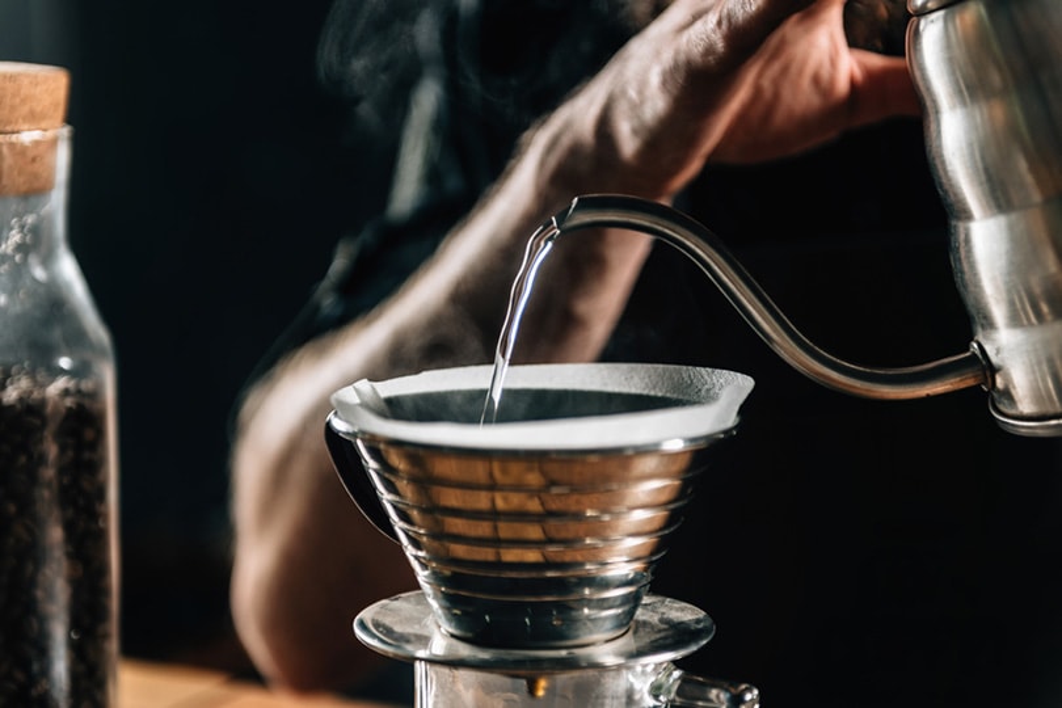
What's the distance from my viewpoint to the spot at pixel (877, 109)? 64.3 cm.
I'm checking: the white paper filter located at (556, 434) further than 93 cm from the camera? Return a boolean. False
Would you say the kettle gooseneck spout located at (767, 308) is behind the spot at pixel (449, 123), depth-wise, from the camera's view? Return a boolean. False
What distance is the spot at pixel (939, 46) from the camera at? 51.8 cm.
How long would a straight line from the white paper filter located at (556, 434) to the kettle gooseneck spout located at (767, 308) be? 8.3 cm.
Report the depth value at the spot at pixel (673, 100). 63.9 cm.
